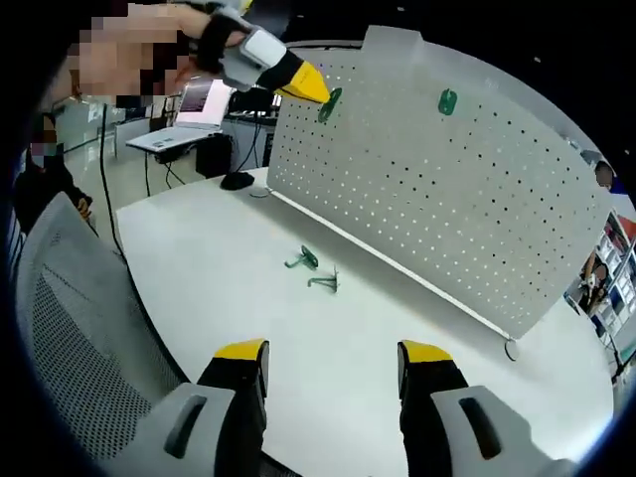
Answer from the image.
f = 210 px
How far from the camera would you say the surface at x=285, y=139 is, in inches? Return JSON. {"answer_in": 17.0}
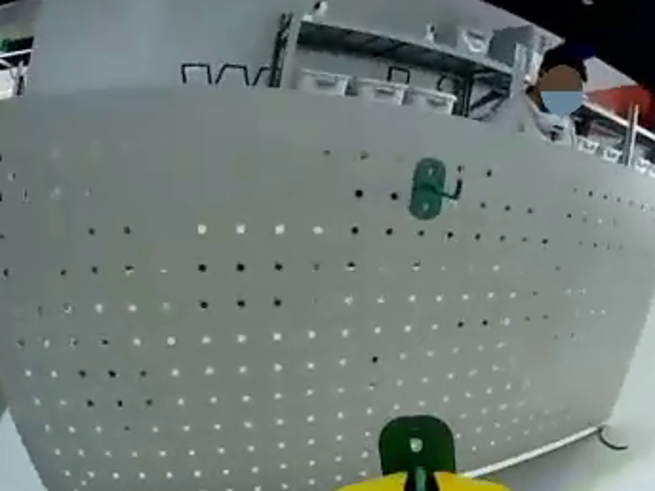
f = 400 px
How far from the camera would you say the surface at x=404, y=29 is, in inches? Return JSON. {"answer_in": 104.7}
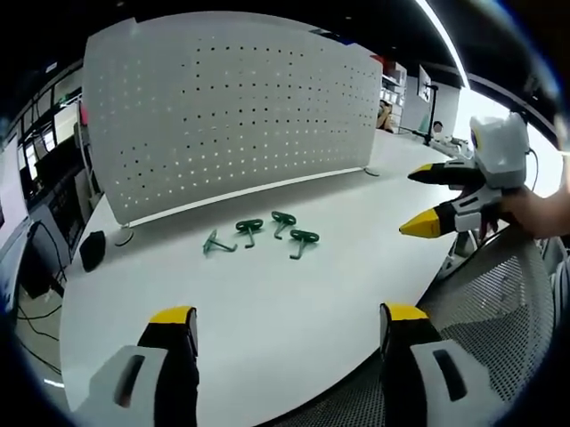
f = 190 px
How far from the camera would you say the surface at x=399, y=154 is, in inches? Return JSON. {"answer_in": 32.8}
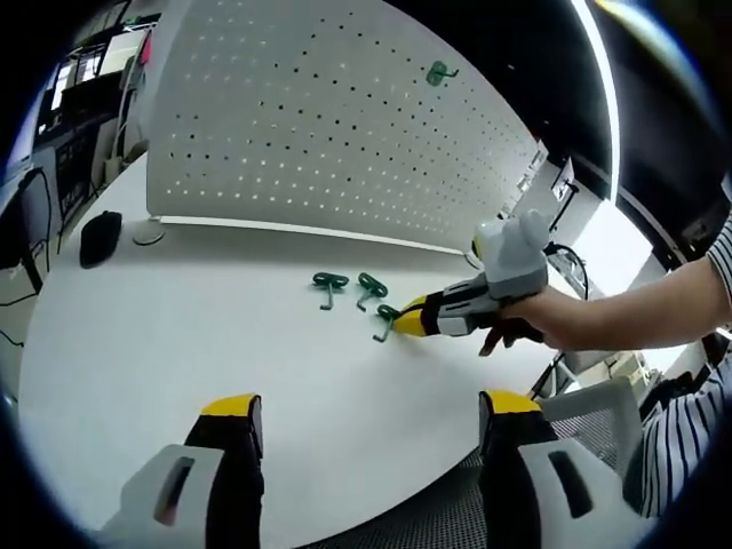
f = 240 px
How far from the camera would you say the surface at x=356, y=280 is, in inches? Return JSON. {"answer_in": 13.1}
